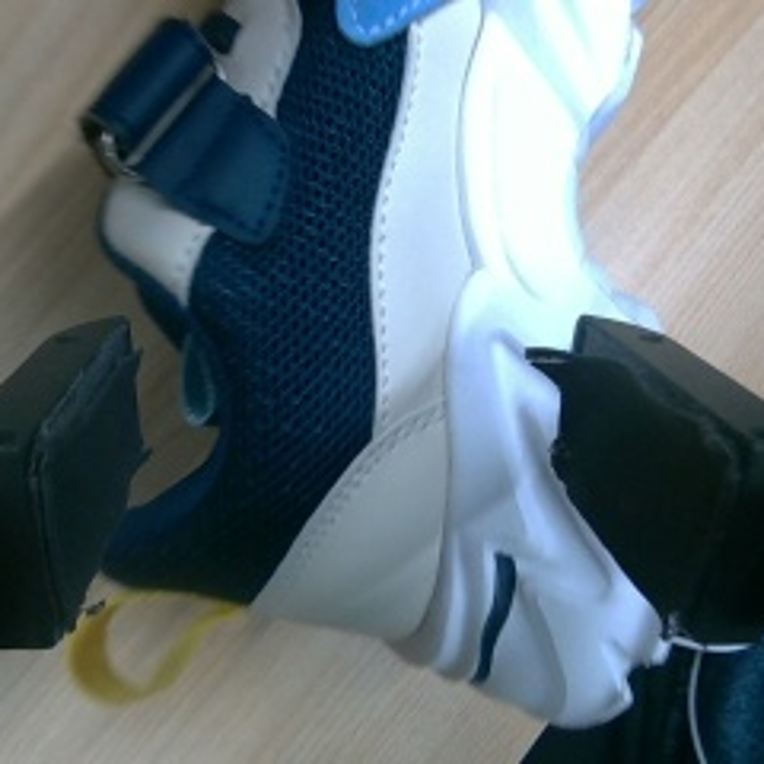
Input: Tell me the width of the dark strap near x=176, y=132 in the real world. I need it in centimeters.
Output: roughly 2.1cm
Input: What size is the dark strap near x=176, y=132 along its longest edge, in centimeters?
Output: roughly 3.3cm
